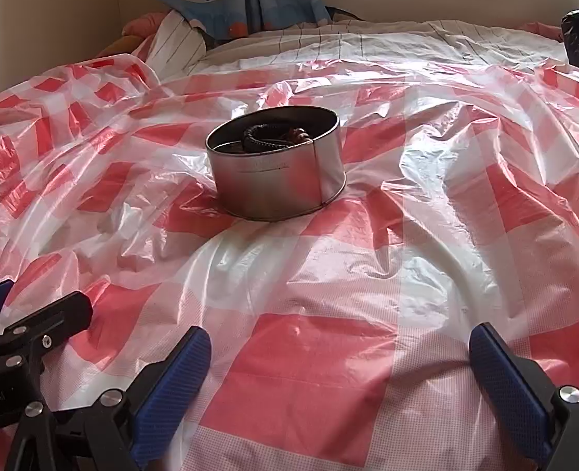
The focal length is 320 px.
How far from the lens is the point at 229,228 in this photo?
7.88 inches

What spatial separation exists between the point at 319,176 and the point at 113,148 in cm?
25.8

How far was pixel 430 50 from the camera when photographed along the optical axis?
63.1 centimetres

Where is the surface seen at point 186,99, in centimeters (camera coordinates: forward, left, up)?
(38.1, 14.1, 17.6)

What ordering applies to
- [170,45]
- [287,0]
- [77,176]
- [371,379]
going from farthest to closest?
[287,0] → [170,45] → [77,176] → [371,379]

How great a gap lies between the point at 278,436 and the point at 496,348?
7.4cm

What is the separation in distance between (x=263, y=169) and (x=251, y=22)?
0.95m

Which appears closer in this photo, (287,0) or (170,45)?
(170,45)

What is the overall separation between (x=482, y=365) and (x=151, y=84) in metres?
0.75

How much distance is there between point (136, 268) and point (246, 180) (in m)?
0.09

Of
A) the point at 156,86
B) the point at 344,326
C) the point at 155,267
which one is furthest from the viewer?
the point at 156,86

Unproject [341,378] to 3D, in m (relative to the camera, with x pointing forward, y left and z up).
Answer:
(0.098, -0.016, -0.048)

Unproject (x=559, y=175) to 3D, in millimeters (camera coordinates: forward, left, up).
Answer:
(147, -169, 40)

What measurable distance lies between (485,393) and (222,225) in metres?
0.17

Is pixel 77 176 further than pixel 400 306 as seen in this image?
Yes

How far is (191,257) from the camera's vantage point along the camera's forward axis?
0.17 metres

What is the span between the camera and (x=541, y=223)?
0.383 ft

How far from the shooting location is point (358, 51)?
2.159 ft

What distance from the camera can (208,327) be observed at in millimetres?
129

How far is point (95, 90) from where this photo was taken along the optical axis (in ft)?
1.69

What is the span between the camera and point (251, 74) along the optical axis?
511mm

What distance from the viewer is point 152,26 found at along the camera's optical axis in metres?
0.74

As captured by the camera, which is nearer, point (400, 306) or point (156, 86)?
point (400, 306)
